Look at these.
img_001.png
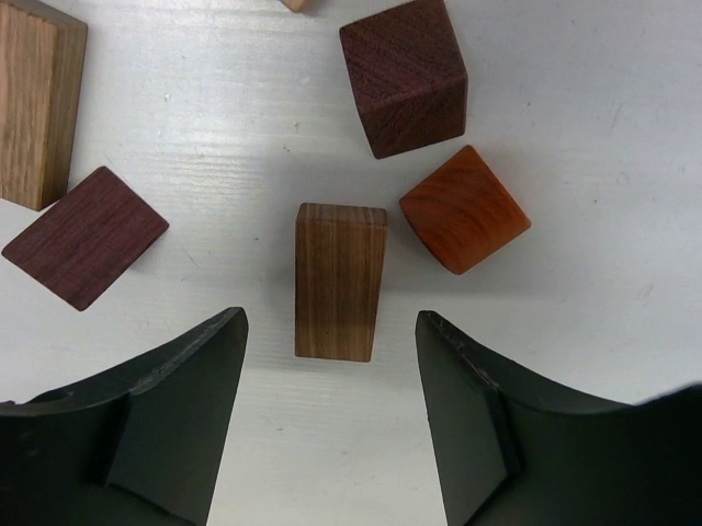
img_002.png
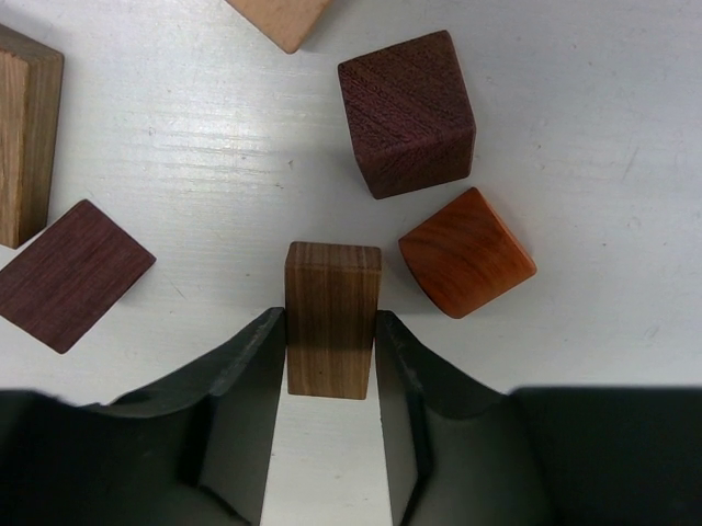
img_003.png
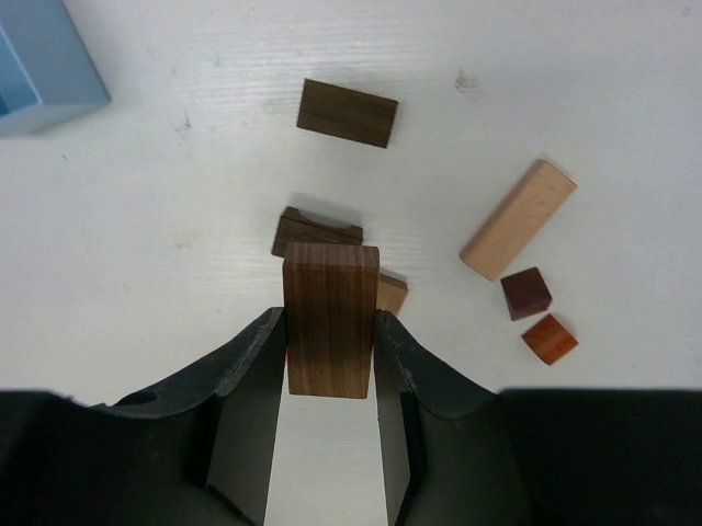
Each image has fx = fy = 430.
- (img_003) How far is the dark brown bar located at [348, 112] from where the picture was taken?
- 26.5 centimetres
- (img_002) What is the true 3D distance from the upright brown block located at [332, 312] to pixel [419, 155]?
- 5.9 centimetres
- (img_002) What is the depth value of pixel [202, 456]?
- 6.5 centimetres
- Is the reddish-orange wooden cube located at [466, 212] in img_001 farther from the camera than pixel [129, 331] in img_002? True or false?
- false
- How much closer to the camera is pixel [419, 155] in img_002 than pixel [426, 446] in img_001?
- 10.8 centimetres
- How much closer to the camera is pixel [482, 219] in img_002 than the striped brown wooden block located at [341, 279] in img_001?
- 2.1 centimetres
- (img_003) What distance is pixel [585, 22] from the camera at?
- 26.9 centimetres
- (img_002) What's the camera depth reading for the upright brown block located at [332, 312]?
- 14.0 centimetres
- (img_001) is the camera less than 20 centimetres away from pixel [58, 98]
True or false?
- true
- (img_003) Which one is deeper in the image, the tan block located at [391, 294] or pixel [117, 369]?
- pixel [117, 369]
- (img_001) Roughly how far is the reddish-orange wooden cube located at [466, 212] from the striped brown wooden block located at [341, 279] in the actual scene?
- 4.6 centimetres
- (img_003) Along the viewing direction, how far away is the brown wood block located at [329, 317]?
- 14.1 centimetres
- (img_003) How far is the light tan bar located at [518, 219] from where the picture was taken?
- 30.1 centimetres
